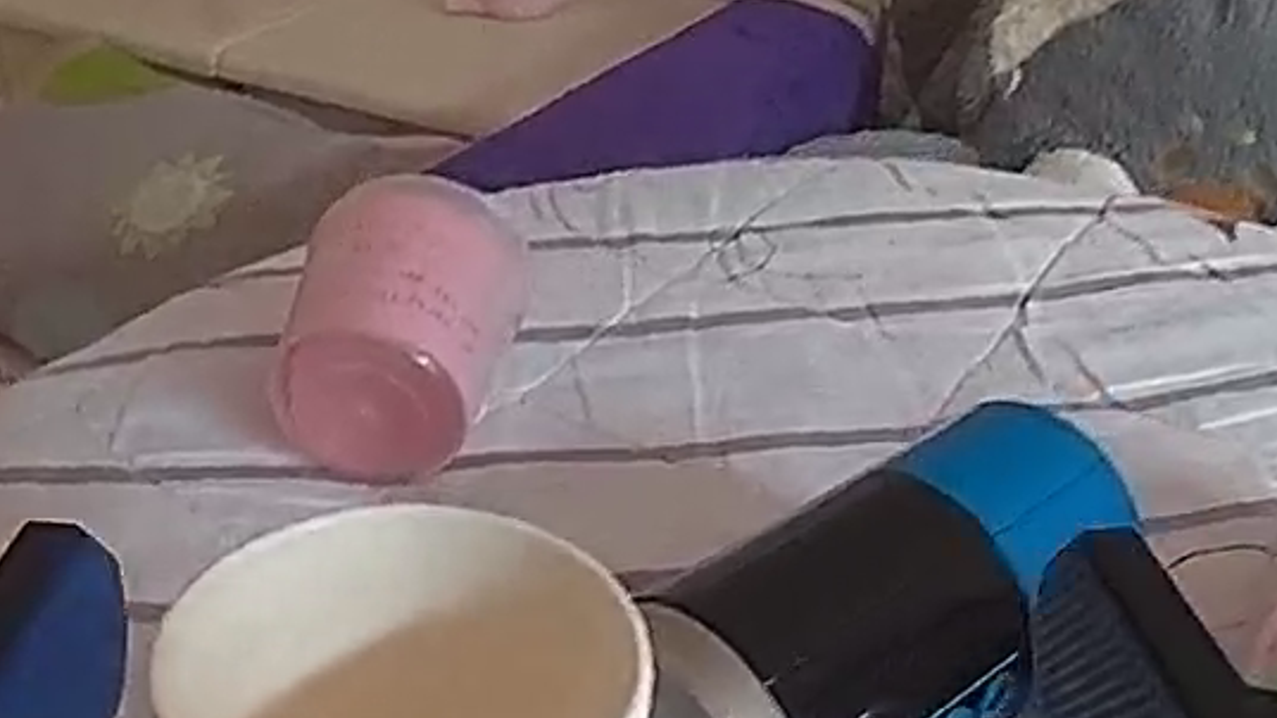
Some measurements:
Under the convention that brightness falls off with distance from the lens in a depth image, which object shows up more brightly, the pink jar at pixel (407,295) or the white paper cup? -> the white paper cup
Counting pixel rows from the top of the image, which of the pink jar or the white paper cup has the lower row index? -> the pink jar
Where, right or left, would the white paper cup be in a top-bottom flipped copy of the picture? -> left
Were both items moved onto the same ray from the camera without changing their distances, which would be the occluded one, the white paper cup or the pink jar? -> the pink jar
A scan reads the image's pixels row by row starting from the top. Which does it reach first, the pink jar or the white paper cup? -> the pink jar
